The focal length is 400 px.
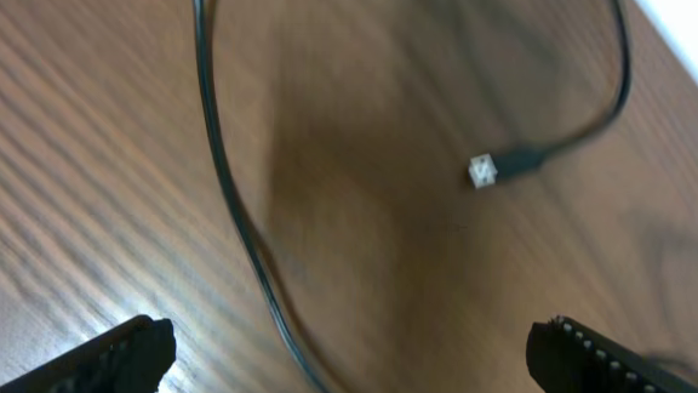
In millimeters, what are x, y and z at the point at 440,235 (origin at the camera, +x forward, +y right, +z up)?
(214, 50, -21)

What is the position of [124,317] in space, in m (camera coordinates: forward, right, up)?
(0.181, -0.104, -0.056)

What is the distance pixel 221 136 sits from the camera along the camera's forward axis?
0.631ft

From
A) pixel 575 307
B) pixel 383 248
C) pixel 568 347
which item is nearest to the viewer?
pixel 568 347

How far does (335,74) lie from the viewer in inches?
8.03

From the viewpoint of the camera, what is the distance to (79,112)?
180 millimetres

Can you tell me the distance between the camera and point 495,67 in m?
0.223

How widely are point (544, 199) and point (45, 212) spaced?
0.255 metres

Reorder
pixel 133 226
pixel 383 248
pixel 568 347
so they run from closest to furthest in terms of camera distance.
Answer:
pixel 568 347, pixel 133 226, pixel 383 248

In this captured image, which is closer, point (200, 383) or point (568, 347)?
point (568, 347)

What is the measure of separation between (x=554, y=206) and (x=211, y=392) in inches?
8.28

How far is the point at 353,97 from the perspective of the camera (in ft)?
0.675

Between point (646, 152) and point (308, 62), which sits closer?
point (308, 62)

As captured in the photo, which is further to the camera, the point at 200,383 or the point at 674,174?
the point at 674,174

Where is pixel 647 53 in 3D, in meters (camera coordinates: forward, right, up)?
(0.245, 0.189, 0.090)

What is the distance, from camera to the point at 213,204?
19.1cm

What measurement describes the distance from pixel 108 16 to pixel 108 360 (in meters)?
0.170

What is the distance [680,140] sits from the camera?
0.249 m

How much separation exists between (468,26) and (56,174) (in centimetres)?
22.0

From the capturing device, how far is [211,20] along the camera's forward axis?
192 millimetres

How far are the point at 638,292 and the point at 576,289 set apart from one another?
4.6cm

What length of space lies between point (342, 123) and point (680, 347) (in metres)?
0.257

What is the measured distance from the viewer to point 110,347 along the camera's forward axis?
7.7 cm
